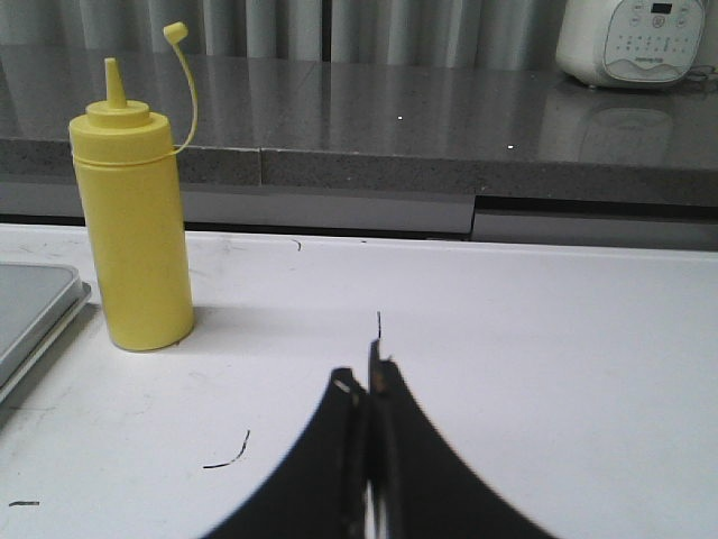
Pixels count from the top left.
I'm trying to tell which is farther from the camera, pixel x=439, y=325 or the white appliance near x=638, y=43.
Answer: The white appliance near x=638, y=43.
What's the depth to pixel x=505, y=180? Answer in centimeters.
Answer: 56.0 centimeters.
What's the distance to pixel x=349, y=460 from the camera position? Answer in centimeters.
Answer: 7.8 centimeters.
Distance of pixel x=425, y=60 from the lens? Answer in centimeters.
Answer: 114.5 centimeters.
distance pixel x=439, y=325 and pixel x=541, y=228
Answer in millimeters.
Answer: 211 millimeters.
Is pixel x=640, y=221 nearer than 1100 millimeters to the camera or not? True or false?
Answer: True.
